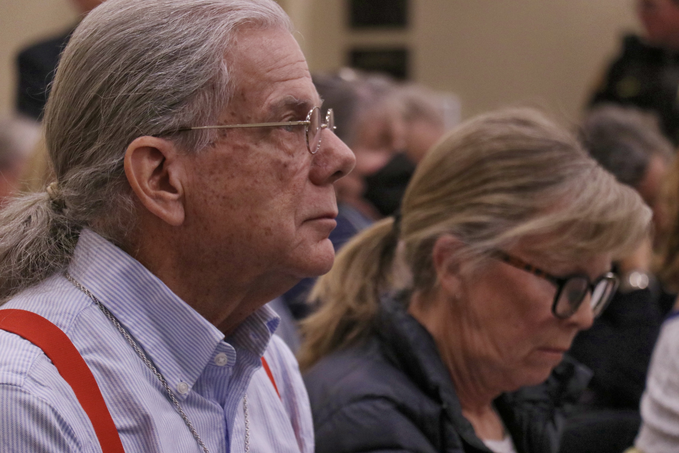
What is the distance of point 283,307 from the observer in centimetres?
489

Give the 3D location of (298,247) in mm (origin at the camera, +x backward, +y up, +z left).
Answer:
(-2252, -32, 62)

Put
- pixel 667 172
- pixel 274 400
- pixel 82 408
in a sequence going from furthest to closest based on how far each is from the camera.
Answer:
1. pixel 667 172
2. pixel 274 400
3. pixel 82 408

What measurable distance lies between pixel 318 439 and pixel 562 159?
2.97 ft

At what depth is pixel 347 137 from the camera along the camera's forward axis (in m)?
6.50

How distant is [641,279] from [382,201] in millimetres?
1330

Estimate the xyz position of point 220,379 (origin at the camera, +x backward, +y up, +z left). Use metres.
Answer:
(-2.24, -0.23, 0.18)

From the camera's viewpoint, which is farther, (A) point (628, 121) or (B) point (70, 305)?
(A) point (628, 121)

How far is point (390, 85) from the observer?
8586 mm

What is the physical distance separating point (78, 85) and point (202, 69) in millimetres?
187

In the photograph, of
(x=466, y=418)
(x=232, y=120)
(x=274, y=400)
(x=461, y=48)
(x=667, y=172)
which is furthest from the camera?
(x=461, y=48)

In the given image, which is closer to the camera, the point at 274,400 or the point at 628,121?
the point at 274,400

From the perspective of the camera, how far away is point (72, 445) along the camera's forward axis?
1788 mm

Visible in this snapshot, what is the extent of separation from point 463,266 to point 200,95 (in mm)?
1417

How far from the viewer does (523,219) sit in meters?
3.40

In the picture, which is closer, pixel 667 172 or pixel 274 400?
pixel 274 400

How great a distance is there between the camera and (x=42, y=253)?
7.22 feet

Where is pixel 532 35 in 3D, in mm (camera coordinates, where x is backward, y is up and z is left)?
(-13281, 1729, -1746)

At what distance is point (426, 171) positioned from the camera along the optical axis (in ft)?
11.8

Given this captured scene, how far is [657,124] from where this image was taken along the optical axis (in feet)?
29.8

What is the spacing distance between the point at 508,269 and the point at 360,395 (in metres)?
0.50

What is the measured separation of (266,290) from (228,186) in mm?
233

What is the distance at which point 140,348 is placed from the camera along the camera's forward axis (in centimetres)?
208
